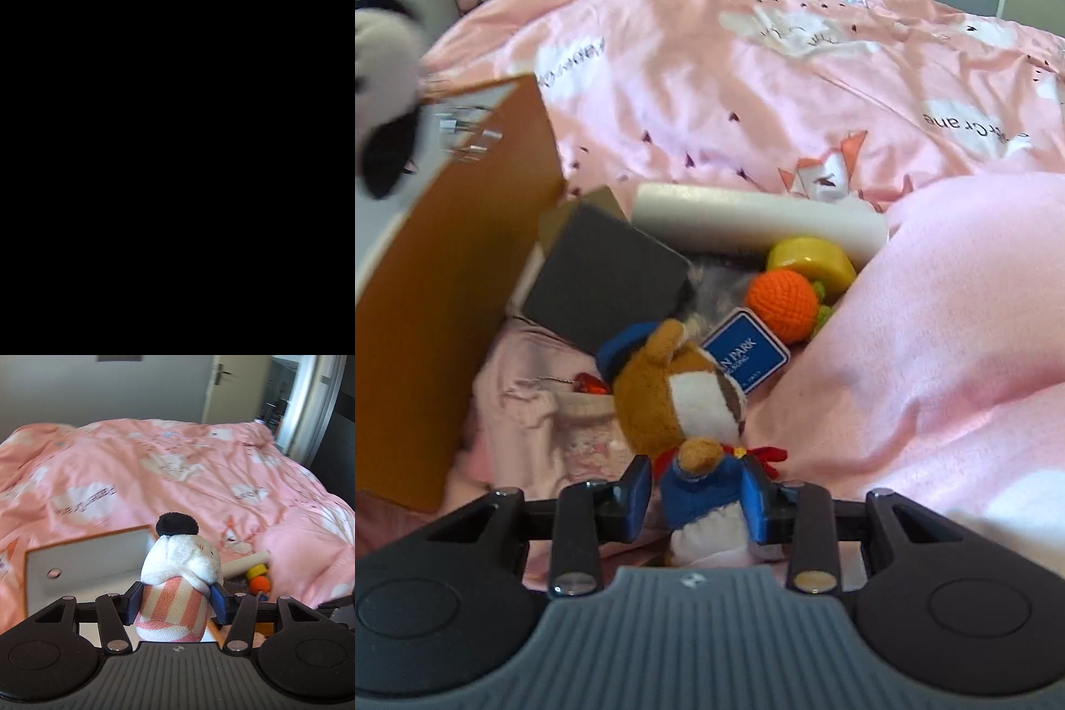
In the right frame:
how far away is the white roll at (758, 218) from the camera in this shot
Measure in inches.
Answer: 9.5 in
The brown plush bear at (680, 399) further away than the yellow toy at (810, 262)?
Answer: No
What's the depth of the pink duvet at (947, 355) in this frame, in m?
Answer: 0.155 m
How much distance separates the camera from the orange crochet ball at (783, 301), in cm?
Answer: 21.7 cm
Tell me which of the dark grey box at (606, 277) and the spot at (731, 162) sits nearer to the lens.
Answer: The dark grey box at (606, 277)
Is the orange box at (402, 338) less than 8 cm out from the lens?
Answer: No
